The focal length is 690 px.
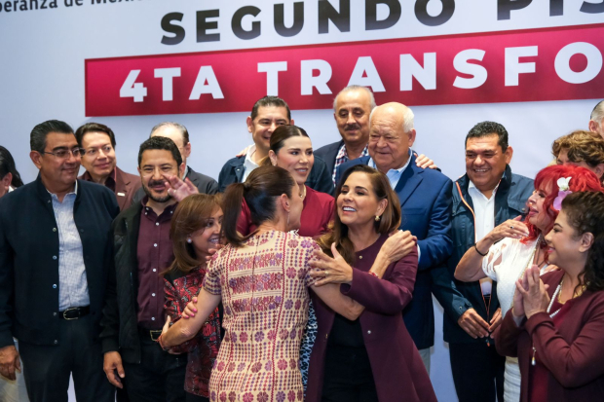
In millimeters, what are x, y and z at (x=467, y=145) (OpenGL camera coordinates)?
(993, 334, -4121)

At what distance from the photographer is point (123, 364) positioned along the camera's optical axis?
12.2 feet

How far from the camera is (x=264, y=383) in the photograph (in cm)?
252

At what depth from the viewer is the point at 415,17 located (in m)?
4.91

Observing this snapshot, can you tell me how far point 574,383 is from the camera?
7.59 feet

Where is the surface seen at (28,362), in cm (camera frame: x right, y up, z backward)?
(-151, -90, -380)

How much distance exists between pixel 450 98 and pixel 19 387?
348 centimetres

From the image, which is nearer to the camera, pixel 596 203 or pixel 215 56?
pixel 596 203

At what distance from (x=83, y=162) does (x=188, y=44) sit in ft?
4.29

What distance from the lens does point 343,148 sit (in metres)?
4.66

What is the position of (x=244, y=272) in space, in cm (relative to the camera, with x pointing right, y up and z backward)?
(-22, -27, -258)

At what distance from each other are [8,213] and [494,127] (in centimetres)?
285

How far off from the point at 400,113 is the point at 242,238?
65.3 inches

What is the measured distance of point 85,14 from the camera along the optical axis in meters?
5.90

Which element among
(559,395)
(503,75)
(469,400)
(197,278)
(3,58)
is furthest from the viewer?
(3,58)

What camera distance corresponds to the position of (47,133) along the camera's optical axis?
3.92 m

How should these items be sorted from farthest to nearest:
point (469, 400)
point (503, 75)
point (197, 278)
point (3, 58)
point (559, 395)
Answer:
point (3, 58), point (503, 75), point (469, 400), point (197, 278), point (559, 395)

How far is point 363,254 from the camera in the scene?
3.06 metres

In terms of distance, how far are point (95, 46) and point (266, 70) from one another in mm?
1616

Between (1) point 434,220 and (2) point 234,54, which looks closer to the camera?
(1) point 434,220

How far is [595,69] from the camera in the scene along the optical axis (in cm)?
450

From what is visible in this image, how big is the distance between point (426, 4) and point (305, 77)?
103 centimetres

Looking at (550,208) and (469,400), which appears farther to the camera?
(469,400)
